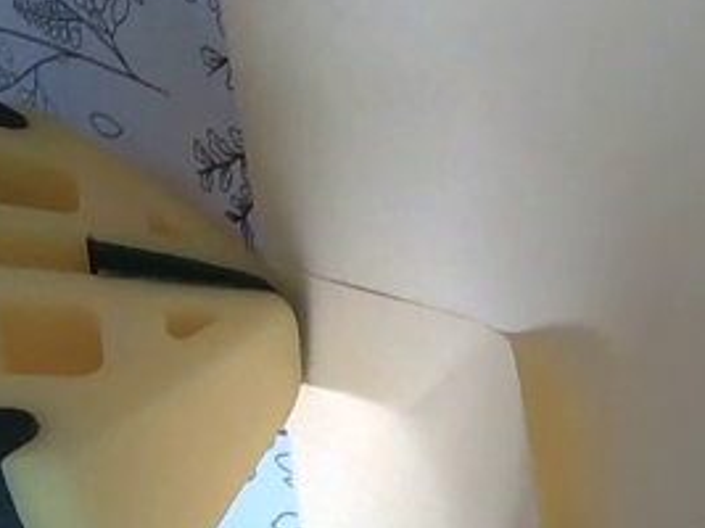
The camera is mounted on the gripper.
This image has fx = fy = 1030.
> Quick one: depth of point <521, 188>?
9.1 cm
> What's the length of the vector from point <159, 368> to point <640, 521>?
4.7 cm
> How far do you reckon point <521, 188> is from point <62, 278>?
4.6 cm
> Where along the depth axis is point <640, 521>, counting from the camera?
8.9 cm
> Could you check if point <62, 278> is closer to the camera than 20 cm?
Yes
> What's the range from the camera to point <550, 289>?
9.2 cm
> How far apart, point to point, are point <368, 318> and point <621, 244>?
3.6 cm
